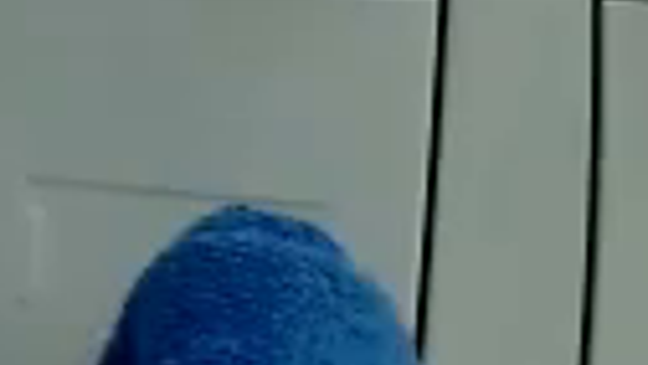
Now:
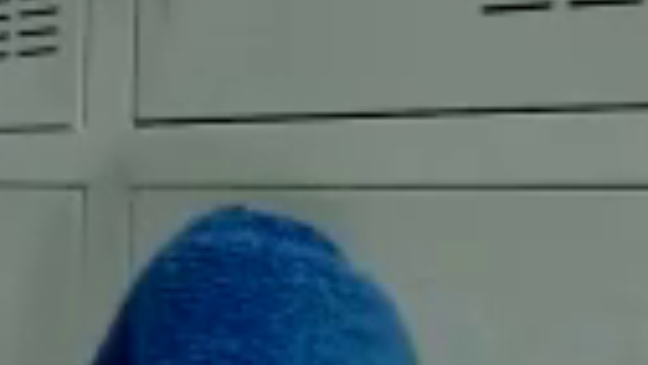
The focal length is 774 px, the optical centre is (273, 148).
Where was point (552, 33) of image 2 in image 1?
out of view
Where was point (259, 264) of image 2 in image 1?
on the gripper
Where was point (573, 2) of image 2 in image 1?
out of view
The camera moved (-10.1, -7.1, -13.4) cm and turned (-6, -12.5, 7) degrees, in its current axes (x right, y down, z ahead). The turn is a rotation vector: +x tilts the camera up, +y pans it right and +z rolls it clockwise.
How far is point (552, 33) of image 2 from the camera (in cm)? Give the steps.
Same point in image 1: out of view, so can't triangulate
Depth by eye ≈ 30.7 cm
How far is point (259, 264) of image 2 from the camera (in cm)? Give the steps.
Same point in image 1: it moves with the camera, so can't triangulate
Depth by eye ≈ 9.7 cm
